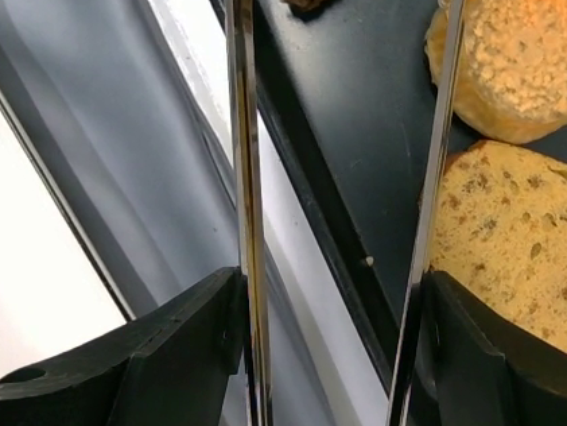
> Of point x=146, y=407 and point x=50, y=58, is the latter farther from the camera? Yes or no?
Yes.
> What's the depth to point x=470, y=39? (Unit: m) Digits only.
0.178
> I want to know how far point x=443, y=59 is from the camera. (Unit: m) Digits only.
0.192
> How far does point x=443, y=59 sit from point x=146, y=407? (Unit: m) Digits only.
0.159
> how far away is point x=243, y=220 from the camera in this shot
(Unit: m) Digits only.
0.218
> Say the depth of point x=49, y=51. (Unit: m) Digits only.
0.214
